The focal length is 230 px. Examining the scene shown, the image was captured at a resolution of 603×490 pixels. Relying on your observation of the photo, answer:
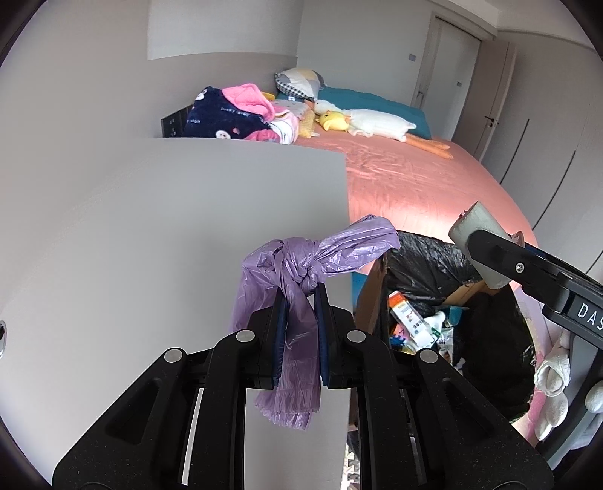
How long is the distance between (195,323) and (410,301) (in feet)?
1.67

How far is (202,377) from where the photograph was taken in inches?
2.49

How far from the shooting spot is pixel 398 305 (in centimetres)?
48.3

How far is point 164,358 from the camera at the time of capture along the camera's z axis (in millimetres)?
61

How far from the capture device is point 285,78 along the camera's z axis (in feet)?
4.97

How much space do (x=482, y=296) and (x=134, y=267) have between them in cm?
68.5

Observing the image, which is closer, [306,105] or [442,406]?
[442,406]

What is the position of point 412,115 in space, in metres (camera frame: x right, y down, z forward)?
(0.923, -1.053, 1.601)

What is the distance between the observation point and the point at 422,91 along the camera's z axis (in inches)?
121.42

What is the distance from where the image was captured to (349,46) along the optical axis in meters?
2.01

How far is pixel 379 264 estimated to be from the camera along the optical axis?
41.1cm

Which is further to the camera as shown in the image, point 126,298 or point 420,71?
point 420,71

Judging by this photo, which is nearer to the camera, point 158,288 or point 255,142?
point 158,288

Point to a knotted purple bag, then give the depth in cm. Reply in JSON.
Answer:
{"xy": [312, 264], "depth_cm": 11.6}

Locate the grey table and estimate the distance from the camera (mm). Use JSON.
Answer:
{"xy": [158, 233], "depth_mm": 252}

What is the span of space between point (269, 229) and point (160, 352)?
7.35 inches

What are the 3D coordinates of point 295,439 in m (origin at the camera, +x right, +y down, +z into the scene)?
(-0.005, 0.149, 0.126)

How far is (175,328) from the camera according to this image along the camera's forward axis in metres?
0.18

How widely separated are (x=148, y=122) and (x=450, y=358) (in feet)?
3.12
